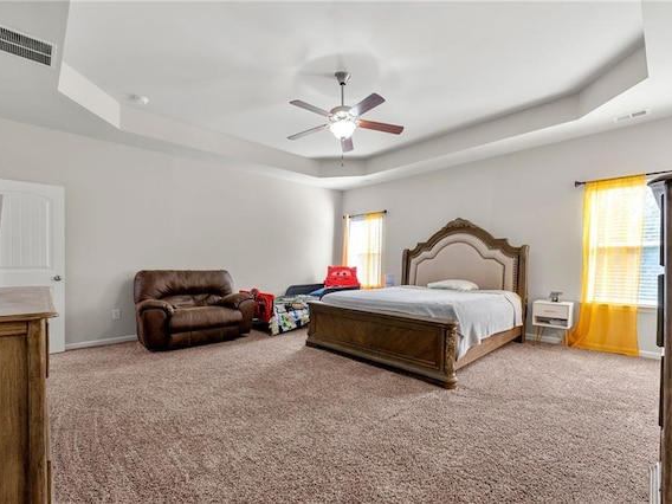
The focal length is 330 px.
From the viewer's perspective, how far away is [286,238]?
21.1ft

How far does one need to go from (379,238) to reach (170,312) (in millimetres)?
4091

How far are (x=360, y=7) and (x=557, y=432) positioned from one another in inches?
127

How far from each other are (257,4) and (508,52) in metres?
2.18

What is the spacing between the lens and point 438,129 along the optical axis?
4.73m

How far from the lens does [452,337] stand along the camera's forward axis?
2.90 metres

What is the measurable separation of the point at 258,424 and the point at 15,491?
1315mm

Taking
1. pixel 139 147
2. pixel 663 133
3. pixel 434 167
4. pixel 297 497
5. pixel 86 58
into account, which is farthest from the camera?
pixel 434 167

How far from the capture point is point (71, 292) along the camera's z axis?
405cm

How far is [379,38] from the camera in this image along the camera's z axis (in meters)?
2.78

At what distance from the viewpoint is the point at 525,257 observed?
4.60 meters

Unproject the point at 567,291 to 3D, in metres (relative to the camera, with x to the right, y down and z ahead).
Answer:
(3.04, 0.52, 4.36)

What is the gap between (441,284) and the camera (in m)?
4.89

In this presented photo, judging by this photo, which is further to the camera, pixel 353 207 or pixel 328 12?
pixel 353 207

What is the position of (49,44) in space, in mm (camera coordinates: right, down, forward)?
(-2123, -1535, 2426)

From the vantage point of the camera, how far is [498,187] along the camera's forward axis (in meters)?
5.03

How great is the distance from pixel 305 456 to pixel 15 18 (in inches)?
131

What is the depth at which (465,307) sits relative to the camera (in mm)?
3195

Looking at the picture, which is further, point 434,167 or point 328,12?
point 434,167

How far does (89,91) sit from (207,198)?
2078mm

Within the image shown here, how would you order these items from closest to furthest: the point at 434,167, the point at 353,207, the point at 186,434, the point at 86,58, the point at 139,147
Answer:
the point at 186,434
the point at 86,58
the point at 139,147
the point at 434,167
the point at 353,207

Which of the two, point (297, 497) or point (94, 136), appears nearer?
point (297, 497)

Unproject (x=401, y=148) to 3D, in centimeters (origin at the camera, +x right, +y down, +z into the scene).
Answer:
(111, -175, 559)
